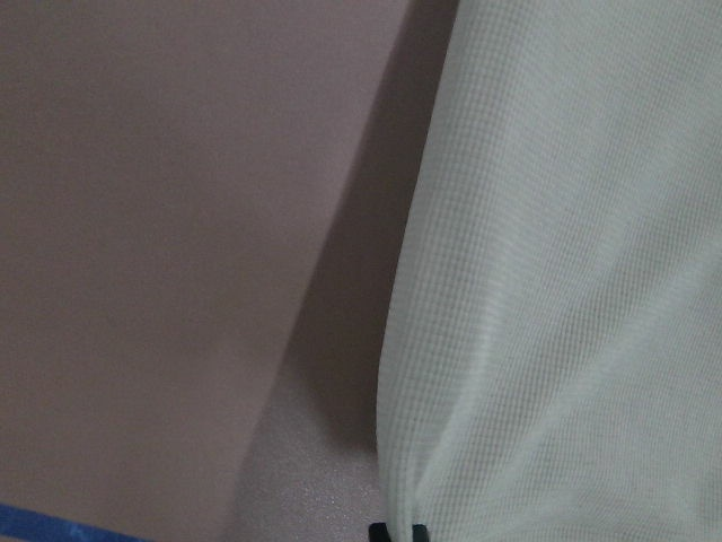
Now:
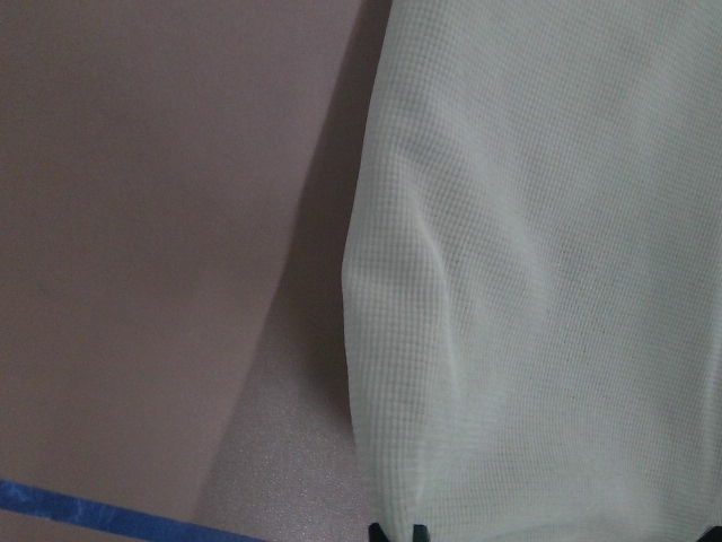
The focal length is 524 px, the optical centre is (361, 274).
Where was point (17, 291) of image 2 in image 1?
[77, 315]
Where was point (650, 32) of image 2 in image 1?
out of view
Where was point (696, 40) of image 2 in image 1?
out of view
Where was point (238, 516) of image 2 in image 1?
out of view
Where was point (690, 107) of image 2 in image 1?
out of view
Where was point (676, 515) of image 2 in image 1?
out of view
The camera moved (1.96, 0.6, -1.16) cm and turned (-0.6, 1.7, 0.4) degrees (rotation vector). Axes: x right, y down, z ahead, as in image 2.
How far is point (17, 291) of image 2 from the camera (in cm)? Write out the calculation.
Same point in image 1: (77, 315)
Lens distortion: small
Without the rotation = (77, 315) rotated by (0.6, -1.7, -0.4) degrees = (57, 312)
Parallax in x = 57 − 17 = 40 px
Pixels from centre = 57 − 361 = -304 px
Depth = (focal length × move right − pixels from centre × move ahead) ÷ parallax = (524 × 1.96 − (-304) × (-1.16)) ÷ 40 = (1027.04 − 352.64) ÷ 40 = 674.4 ÷ 40 = 16.9 cm
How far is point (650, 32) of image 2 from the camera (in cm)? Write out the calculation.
Same point in image 1: out of view, so can't triangulate
Depth by eye ≈ 21.7 cm
